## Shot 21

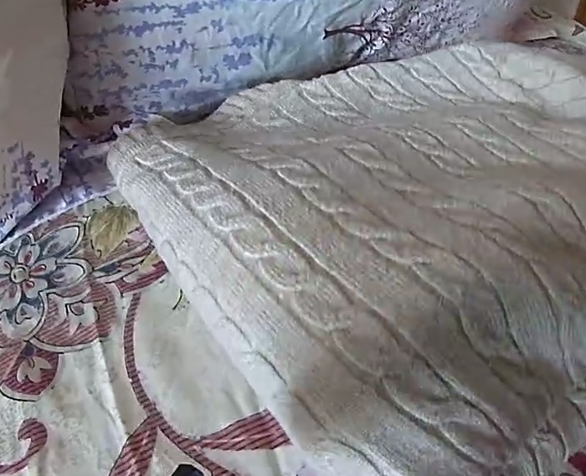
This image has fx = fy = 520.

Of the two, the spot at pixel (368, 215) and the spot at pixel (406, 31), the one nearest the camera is the spot at pixel (368, 215).
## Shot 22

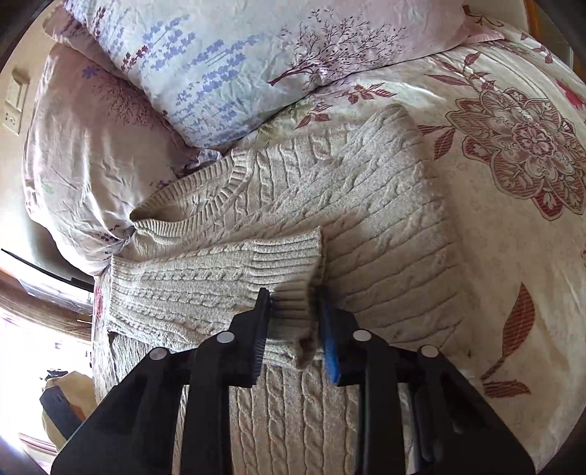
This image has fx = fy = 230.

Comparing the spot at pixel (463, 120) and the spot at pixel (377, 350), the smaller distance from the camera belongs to the spot at pixel (377, 350).
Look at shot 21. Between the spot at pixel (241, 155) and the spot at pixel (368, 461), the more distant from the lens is the spot at pixel (241, 155).
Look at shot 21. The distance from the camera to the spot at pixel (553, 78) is 0.240 m.
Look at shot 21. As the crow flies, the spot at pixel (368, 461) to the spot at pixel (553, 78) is 0.221 m.
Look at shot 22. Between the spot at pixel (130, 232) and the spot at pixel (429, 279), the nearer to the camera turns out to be the spot at pixel (429, 279).
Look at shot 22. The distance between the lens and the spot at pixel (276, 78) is 0.170 m.
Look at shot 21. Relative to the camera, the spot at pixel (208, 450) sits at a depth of 0.168 m.
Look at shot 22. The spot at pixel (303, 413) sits 0.102 m from the camera.
